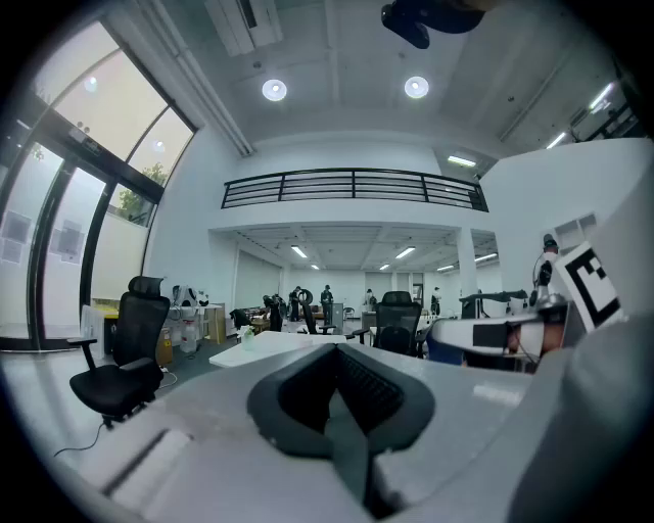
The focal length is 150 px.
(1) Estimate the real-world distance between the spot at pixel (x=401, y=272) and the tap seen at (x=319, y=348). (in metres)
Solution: Not in the image
(2) Find any table and give the pixel.
Solution: (x=275, y=347)
(3) Estimate how far from the lens the spot at pixel (x=406, y=243) is. (in metres)
Solution: 3.95 m
